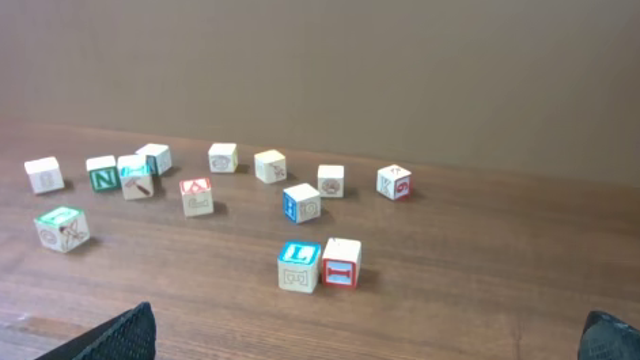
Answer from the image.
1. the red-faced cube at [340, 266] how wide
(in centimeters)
3.2 cm
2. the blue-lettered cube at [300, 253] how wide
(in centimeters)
3.6 cm
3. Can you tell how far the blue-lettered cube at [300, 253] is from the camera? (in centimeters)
37.9 cm
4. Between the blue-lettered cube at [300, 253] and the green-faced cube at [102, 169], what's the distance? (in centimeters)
29.4 cm
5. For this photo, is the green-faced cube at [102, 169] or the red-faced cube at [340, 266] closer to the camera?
The red-faced cube
